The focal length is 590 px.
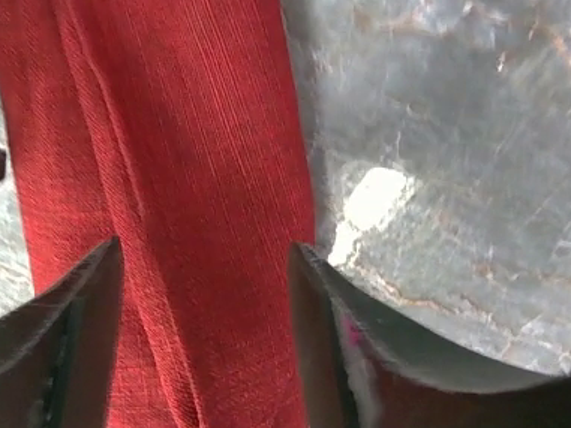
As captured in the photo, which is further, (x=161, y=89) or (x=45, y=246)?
(x=45, y=246)

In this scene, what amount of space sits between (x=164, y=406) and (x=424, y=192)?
4.14 inches

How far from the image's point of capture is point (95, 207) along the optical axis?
0.17 m

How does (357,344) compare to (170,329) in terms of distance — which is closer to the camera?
(357,344)

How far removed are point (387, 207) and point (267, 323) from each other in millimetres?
51

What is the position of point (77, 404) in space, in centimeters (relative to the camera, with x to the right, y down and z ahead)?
(-3.5, 3.2, 9.6)

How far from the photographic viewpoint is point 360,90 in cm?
17.0

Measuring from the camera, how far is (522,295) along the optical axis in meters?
0.19

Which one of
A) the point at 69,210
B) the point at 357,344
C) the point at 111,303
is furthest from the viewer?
the point at 69,210

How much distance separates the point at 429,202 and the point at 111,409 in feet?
0.39

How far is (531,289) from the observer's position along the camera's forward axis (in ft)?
0.61

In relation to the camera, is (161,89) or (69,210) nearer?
(161,89)

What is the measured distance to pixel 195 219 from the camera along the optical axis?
164 mm

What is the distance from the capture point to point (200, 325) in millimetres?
168

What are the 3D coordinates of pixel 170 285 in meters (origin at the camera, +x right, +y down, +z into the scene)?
(-0.033, 0.020, 0.164)

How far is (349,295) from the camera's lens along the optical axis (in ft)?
0.36

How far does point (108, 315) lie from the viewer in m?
0.12

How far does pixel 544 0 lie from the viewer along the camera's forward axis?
0.15 m

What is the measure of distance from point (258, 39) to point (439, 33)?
49mm

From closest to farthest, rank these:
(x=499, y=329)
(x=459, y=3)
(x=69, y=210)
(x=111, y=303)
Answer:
1. (x=111, y=303)
2. (x=459, y=3)
3. (x=69, y=210)
4. (x=499, y=329)

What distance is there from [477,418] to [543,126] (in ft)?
0.43

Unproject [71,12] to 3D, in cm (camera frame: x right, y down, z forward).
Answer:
(-5.7, -5.4, 14.8)

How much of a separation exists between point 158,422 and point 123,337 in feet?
0.10
